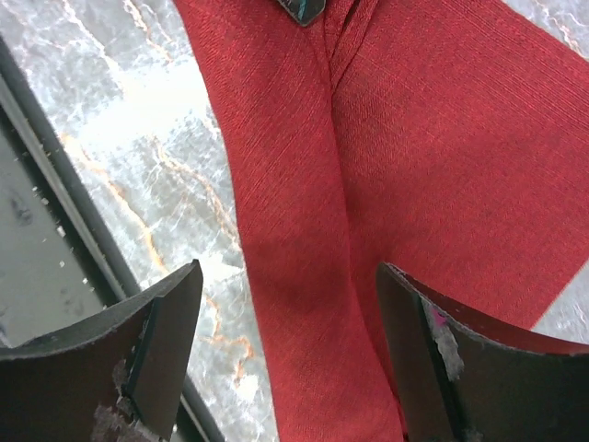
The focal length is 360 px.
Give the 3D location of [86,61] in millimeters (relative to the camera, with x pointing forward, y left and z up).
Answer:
(173, 100, 78)

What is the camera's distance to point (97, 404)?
0.069m

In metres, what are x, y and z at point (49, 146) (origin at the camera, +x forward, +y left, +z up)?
(0.183, 0.126, 0.039)

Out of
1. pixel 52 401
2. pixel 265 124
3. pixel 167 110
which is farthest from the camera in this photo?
pixel 167 110

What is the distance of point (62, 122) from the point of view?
0.589ft

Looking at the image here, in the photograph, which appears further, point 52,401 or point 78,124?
point 78,124

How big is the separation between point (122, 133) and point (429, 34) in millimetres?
156

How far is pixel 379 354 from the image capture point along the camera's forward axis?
19.8 centimetres

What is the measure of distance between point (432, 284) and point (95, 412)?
16.8cm

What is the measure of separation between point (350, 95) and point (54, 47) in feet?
0.474

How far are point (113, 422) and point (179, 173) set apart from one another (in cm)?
12.9

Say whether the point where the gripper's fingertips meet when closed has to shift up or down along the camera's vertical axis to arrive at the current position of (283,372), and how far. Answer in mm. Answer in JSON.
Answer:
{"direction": "down", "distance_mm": 55}

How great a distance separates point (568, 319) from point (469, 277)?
0.207 ft

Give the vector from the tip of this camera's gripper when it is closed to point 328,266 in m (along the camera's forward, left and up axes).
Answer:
(0.019, -0.018, 0.000)

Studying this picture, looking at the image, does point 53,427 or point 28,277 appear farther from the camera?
point 28,277

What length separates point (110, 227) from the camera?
19.1cm

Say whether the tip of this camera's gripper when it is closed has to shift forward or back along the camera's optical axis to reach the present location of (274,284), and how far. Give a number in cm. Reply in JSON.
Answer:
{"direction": "forward", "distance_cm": 2.1}

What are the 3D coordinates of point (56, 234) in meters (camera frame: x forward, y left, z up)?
(0.193, 0.128, -0.007)

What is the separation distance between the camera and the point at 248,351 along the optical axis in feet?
0.677

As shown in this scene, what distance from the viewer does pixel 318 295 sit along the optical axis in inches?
6.70

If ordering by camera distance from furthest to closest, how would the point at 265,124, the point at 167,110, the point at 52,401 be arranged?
the point at 167,110 > the point at 265,124 > the point at 52,401

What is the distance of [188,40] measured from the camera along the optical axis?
0.170 meters

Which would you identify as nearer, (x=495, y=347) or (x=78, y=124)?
(x=495, y=347)

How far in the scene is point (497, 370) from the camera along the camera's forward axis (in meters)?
0.062

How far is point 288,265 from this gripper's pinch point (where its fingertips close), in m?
0.017

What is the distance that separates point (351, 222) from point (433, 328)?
0.331 feet

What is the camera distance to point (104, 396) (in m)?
0.072
